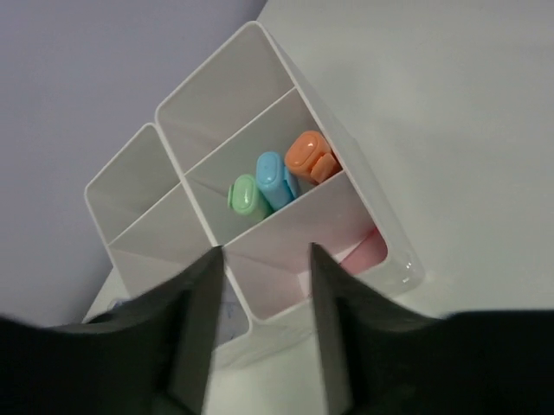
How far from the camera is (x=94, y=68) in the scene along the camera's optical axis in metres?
0.390

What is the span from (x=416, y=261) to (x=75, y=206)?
16.31 inches

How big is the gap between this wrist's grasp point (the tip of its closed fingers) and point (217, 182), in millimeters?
100

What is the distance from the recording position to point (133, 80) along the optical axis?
420 millimetres

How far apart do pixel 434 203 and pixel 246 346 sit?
16.0 cm

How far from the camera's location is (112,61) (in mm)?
398

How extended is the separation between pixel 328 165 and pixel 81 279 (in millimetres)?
446

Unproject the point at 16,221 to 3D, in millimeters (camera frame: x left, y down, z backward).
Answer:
(312, 14, -402)

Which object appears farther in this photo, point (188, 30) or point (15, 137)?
point (188, 30)

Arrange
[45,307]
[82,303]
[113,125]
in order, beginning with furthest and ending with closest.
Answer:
[82,303]
[45,307]
[113,125]

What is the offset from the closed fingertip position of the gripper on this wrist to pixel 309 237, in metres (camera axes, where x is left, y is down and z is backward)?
(-0.026, -0.001, -0.079)

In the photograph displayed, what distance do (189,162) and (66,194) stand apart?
0.277 m

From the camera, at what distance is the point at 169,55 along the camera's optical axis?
0.434 m

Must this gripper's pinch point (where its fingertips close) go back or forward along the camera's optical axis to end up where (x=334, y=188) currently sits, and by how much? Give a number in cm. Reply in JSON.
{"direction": "forward", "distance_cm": 3.8}

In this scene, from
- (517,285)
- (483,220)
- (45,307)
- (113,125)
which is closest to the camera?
(517,285)

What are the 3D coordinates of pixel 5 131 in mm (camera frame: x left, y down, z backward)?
(293, -84, -363)

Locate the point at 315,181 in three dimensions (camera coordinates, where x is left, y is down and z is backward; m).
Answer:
(-0.020, -0.015, -0.185)

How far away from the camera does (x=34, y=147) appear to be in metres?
0.384

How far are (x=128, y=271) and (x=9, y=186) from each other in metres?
0.236

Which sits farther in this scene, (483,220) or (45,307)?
(45,307)

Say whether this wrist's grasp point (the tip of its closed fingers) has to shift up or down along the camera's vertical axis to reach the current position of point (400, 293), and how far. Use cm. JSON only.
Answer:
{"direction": "down", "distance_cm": 3.7}

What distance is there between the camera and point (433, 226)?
23.0 cm

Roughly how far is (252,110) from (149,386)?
0.694ft

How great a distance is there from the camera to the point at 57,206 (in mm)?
423

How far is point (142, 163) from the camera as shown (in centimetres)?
26.0

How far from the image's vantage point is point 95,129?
41.5cm
